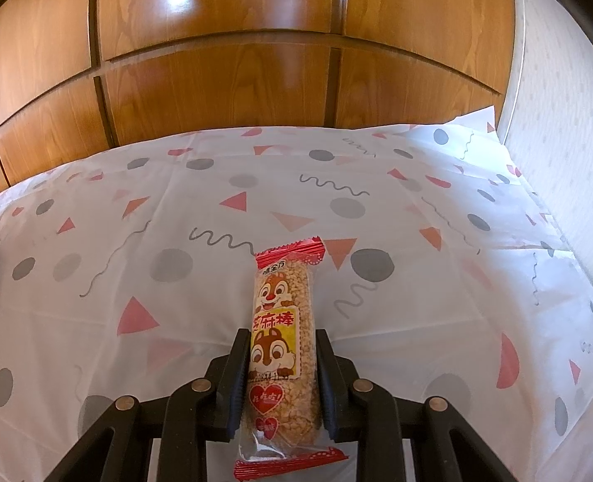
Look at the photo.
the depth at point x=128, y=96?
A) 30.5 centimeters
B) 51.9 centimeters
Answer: A)
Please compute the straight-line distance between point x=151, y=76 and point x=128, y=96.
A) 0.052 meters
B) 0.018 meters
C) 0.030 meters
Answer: A)
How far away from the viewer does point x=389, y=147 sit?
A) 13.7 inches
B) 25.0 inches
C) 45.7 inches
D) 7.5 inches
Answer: A)
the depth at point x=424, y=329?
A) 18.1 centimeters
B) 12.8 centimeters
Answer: B)
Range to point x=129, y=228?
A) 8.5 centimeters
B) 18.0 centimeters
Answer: B)
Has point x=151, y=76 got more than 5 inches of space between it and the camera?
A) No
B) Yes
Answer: B)
